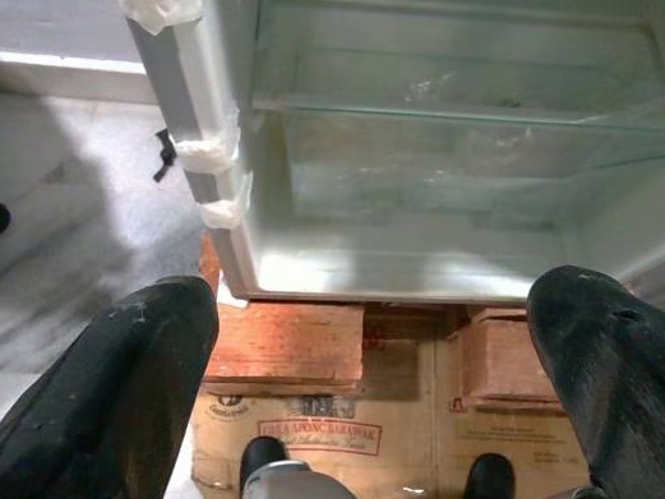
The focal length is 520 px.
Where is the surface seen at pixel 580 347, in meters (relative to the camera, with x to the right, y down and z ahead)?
(0.040, 0.016, 0.082)

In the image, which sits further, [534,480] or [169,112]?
[534,480]

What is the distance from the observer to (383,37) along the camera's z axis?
48.4 centimetres

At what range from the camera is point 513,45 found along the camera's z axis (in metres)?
0.490

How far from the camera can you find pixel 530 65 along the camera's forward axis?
0.494 meters

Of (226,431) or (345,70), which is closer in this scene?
(345,70)

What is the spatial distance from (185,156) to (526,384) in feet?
1.589

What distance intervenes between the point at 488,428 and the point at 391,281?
1.042 feet

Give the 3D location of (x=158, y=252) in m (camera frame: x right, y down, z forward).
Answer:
(-0.272, 0.005, 0.820)

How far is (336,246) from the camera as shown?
595 mm

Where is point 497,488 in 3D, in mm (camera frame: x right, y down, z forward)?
(230, 334, 702)

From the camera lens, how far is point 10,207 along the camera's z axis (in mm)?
833

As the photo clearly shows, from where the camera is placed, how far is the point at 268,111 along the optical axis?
401mm

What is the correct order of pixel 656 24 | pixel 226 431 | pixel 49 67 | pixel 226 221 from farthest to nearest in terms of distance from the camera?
pixel 49 67
pixel 226 431
pixel 656 24
pixel 226 221

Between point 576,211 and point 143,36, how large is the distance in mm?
511

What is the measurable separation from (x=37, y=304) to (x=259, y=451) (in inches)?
15.76

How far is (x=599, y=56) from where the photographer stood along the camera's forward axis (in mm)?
484

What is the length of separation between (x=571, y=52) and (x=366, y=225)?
0.269 meters

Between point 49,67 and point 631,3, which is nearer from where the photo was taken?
point 631,3

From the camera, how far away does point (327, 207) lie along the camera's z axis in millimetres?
574

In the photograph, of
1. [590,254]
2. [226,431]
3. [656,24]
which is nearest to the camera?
[656,24]

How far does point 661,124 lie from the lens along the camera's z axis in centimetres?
41.8

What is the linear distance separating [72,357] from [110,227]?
82.7 centimetres
